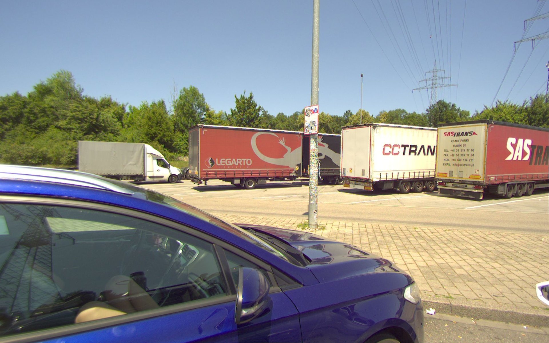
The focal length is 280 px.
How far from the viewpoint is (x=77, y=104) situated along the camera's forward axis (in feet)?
120

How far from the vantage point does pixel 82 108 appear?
3588 centimetres

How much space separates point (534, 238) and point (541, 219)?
4605 mm

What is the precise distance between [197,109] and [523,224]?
39672mm

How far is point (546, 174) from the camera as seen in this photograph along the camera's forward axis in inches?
731

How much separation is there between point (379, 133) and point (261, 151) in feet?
25.4

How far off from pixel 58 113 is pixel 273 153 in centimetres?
4121

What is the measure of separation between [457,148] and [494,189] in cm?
294

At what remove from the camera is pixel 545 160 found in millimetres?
18327

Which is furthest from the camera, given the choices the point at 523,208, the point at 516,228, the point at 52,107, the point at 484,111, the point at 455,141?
the point at 52,107

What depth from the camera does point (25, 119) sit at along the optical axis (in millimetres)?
37855

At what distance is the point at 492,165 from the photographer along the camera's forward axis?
14639 mm

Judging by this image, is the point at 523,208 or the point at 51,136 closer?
the point at 523,208

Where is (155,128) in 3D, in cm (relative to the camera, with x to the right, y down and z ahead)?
(-1578, -565, 3669)

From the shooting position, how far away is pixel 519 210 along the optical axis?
11.2 metres

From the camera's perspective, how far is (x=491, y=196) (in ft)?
50.5

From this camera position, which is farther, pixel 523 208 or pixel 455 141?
pixel 455 141

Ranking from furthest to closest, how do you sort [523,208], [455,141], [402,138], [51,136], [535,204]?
[51,136] > [402,138] > [455,141] > [535,204] > [523,208]

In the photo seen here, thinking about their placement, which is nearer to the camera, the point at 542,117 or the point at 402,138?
the point at 402,138

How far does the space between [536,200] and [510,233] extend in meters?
10.9

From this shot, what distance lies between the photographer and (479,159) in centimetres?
1403

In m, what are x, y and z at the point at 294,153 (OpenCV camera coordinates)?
(1.30, -1.41, 20.95)

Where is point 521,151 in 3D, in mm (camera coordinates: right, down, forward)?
(14250, -1209, 16397)
